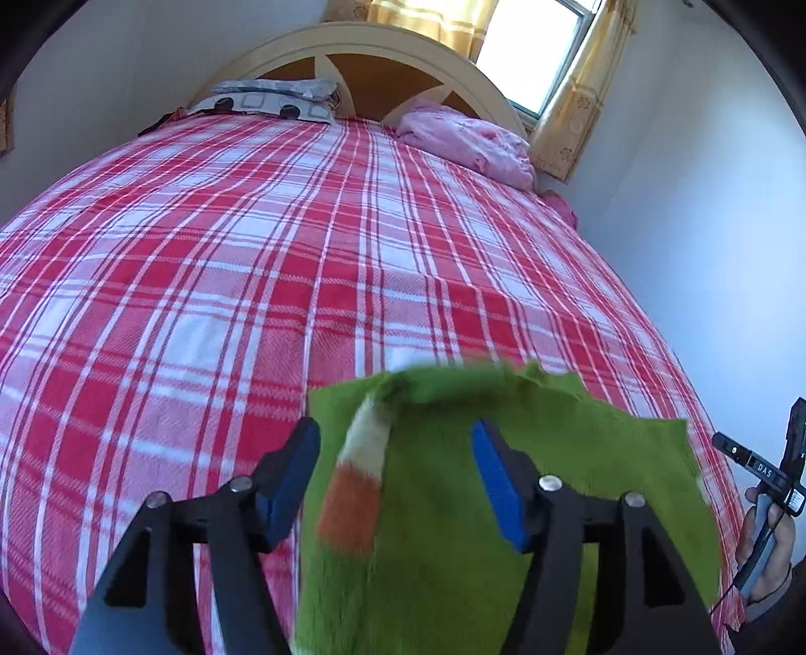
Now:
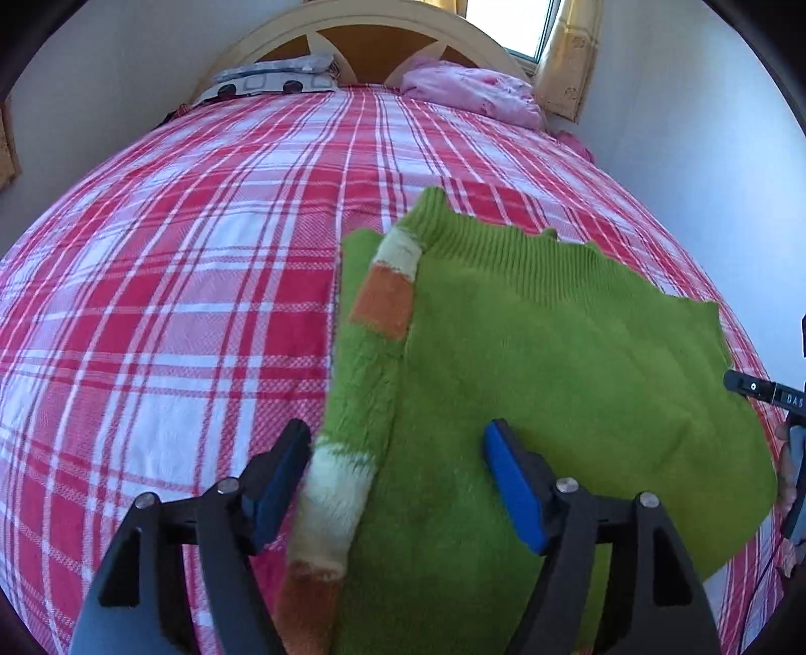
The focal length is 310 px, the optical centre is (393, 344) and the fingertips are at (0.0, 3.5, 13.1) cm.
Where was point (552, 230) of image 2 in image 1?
[534, 361]
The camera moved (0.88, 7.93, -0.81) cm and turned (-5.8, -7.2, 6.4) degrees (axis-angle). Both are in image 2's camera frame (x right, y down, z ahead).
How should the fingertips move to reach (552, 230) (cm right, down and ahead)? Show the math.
Same point in image 1: (534, 361)
Lens distortion: too large to triangulate
Estimated depth: about 23.0 cm
Right of the camera: about 13.8 cm
Down from the camera: about -9.9 cm
From the fingertips = (right, down, depth) - fingertips = (13.8, -9.9, 23.0) - (0.0, 3.5, 13.1) = (13.8, -13.4, 9.9) cm
Between the fingers? no
